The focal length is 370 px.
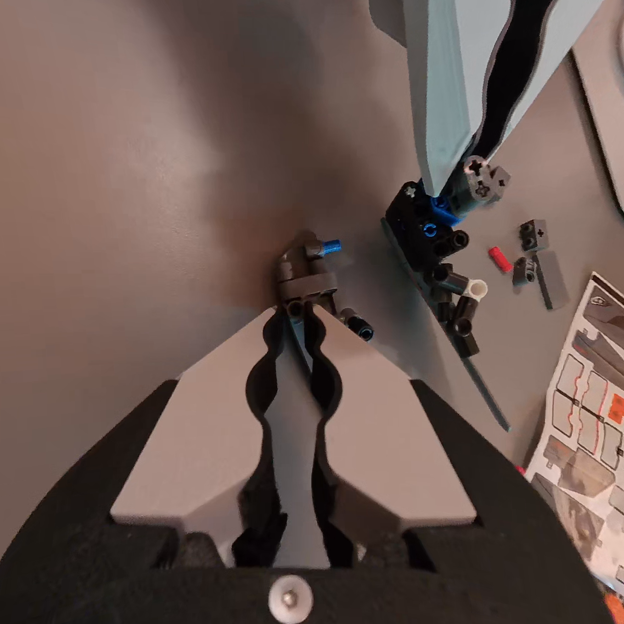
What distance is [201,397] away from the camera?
0.086m

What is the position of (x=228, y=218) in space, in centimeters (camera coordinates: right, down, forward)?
(-3.5, -3.8, 15.7)

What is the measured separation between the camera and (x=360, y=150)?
0.190 m

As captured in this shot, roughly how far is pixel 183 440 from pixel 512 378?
0.186m

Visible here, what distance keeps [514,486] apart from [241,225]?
13.3cm

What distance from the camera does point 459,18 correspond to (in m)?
0.102

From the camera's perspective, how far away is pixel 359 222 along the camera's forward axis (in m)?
0.182

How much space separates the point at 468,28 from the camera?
0.103 metres

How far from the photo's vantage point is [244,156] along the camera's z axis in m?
0.165

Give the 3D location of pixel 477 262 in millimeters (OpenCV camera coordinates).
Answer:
(89, -25, 207)

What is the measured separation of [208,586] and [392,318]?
5.78 inches

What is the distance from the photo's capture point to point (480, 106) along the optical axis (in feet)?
0.382

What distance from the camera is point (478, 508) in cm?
6.4

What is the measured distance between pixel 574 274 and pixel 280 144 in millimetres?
192

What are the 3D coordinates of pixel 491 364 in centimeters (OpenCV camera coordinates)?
(9.4, 2.9, 19.9)

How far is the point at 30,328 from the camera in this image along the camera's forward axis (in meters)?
0.122
